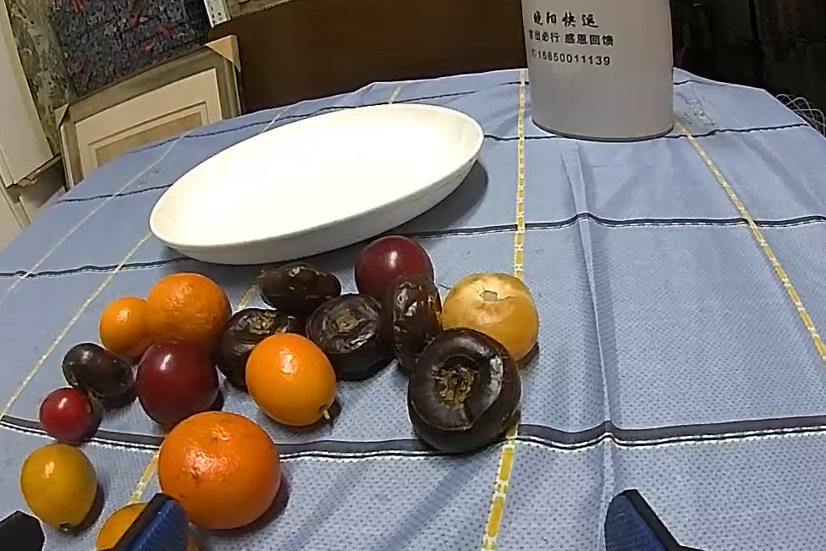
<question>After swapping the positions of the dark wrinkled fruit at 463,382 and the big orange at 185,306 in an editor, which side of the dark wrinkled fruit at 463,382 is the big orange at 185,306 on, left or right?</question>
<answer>right</answer>
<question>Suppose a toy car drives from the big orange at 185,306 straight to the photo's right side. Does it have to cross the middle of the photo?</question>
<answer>yes</answer>
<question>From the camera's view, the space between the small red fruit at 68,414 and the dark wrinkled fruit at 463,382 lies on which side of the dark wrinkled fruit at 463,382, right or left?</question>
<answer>left</answer>
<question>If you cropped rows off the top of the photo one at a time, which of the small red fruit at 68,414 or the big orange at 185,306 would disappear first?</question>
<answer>the big orange</answer>
